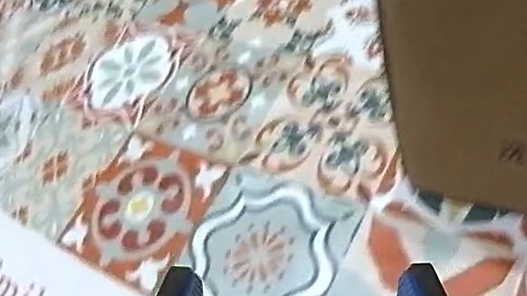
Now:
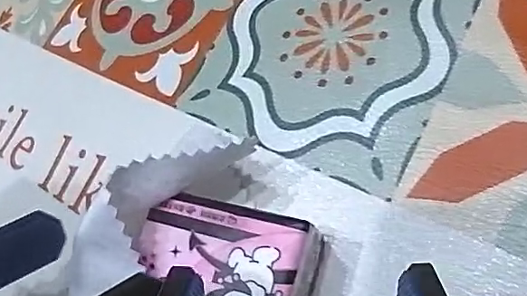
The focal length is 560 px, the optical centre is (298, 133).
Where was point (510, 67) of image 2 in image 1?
[372, 279]
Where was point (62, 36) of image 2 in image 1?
[69, 237]
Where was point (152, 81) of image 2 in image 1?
[138, 279]
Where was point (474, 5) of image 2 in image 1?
[352, 236]
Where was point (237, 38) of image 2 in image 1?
[195, 254]
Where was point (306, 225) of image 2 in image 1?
out of view
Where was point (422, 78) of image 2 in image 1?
[314, 287]
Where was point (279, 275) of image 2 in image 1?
out of view
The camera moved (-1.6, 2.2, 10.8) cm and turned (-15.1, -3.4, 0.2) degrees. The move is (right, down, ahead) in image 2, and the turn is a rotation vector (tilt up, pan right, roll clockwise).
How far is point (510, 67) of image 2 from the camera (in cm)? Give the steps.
Match in image 1: (372, 279)
Lens distortion: too large to triangulate
Depth: about 17.6 cm
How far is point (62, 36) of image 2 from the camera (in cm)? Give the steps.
Match in image 1: (69, 237)
Lens distortion: too large to triangulate
Depth: about 24.5 cm
